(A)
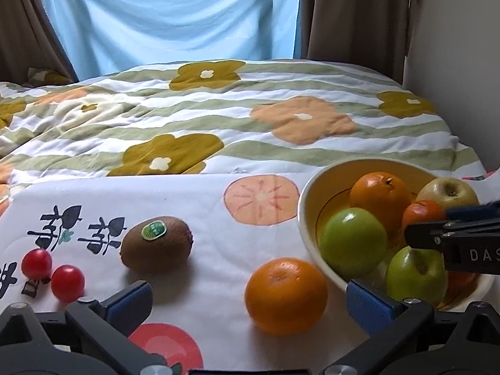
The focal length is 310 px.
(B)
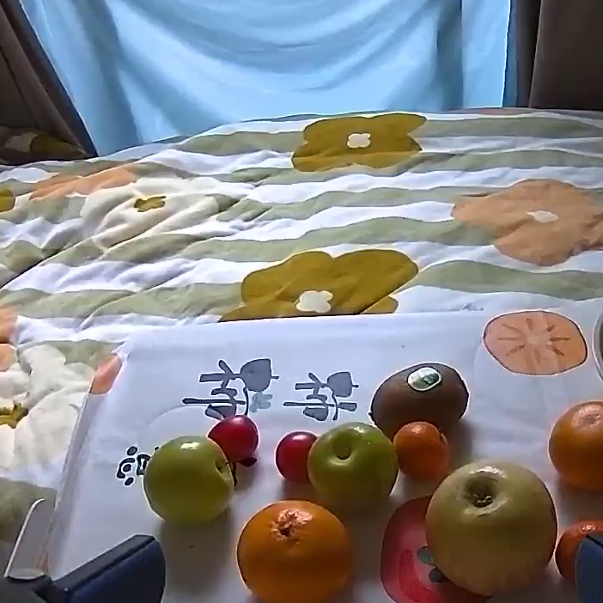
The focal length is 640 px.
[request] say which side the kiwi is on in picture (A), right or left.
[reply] left
